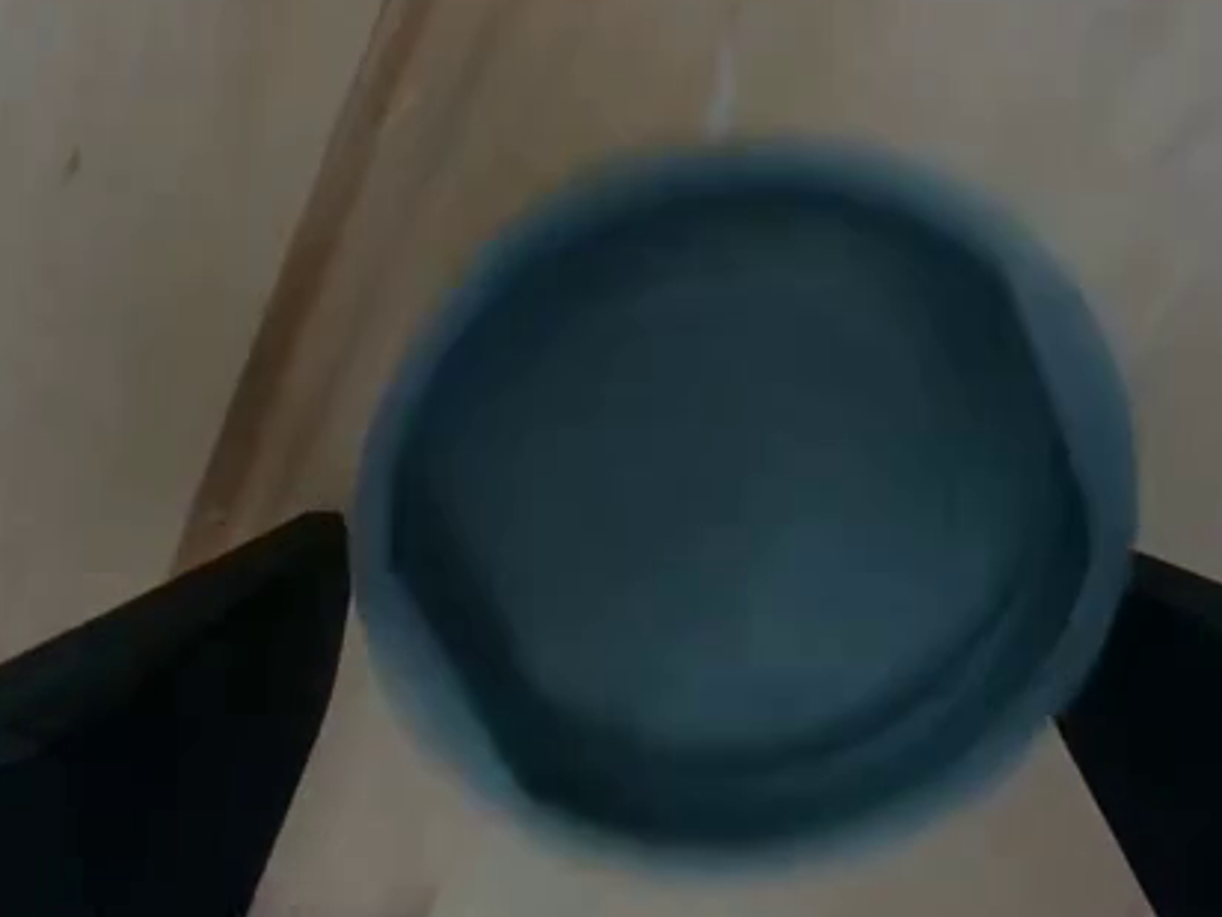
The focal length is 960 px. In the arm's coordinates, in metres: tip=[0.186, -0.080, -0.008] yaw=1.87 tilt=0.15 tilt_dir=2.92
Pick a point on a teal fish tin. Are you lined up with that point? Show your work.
Teal fish tin: at (748, 485)
Going straight down, the gripper lands at: (700, 571)
Error right in the picture ≈ 0.002 m
Error up in the picture ≈ 0.015 m
Picture right, in the arm's axes = (cos(yaw), sin(yaw)) = (cos(1.87), sin(1.87)) = (-0.295, 0.956)
Picture up, in the arm's axes = (-sin(yaw), cos(yaw)) = (-0.956, -0.295)
Move = error right × picture right + error up × picture up = 0.002 × (-0.295, 0.956) + 0.015 × (-0.956, -0.295) = (-0.015, -0.003) m
New position = tip + move = (0.186, -0.080) + (-0.015, -0.003) = (0.171, -0.083) m
Length of the move = √((-0.015)² + (-0.003)²) = 0.015 m
Lined up (within 0.02 m)? 0.015 < 0.02, so yes
